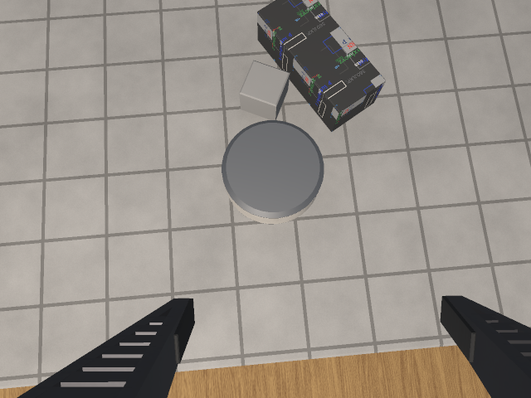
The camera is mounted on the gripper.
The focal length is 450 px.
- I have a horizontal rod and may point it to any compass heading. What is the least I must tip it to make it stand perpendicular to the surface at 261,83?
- 90 degrees
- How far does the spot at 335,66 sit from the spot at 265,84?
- 6.1 centimetres
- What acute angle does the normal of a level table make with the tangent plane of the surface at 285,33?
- 90 degrees
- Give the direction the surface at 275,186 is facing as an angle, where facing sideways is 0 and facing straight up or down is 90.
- 90 degrees
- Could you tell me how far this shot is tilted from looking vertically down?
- 13 degrees
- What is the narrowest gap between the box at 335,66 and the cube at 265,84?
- 0.7 centimetres
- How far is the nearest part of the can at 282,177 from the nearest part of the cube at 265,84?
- 1.1 centimetres
